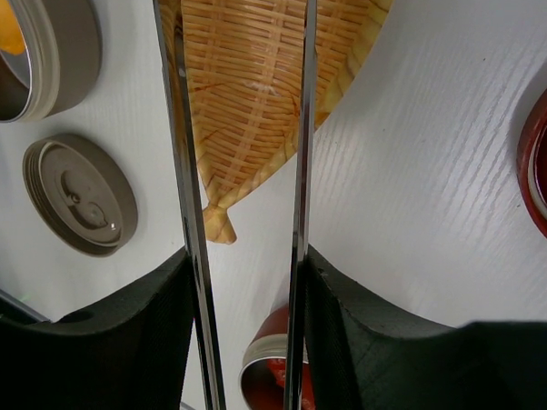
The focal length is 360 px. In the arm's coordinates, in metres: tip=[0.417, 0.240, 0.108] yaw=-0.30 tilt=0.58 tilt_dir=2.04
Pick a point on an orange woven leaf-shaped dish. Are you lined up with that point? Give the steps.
Orange woven leaf-shaped dish: at (243, 18)
Going straight down, the gripper lands at: (307, 169)
Error right in the picture ≈ -0.038 m
Error up in the picture ≈ 0.083 m
Picture right, in the arm's axes = (cos(yaw), sin(yaw)) = (cos(-0.30), sin(-0.30)) = (0.955, -0.296)
Picture up, in the arm's axes = (-sin(yaw), cos(yaw)) = (0.296, 0.955)
Move = error right × picture right + error up × picture up = -0.038 × (0.955, -0.296) + 0.083 × (0.296, 0.955) = (-0.012, 0.091) m
Target = tip + move = (0.417, 0.240) + (-0.012, 0.091) = (0.405, 0.331) m
Length of the move = √((-0.012)² + 0.091²) = 0.092 m
Lined up (within 0.02 m)? 0.092 ≥ 0.02, so no
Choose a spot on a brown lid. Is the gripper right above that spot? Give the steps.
Brown lid: at (79, 191)
Going straight down, the gripper lands at: (307, 169)
Error right in the picture ≈ -0.210 m
Error up in the picture ≈ -0.060 m
Picture right, in the arm's axes = (cos(yaw), sin(yaw)) = (cos(-0.30), sin(-0.30)) = (0.955, -0.296)
Picture up, in the arm's axes = (-sin(yaw), cos(yaw)) = (0.296, 0.955)
Move = error right × picture right + error up × picture up = -0.210 × (0.955, -0.296) + (-0.060) × (0.296, 0.955) = (-0.218, 0.005) m
Target = tip + move = (0.417, 0.240) + (-0.218, 0.005) = (0.199, 0.245) m
Length of the move = √((-0.218)² + 0.005²) = 0.218 m
Lined up (within 0.02 m)? 0.218 ≥ 0.02, so no
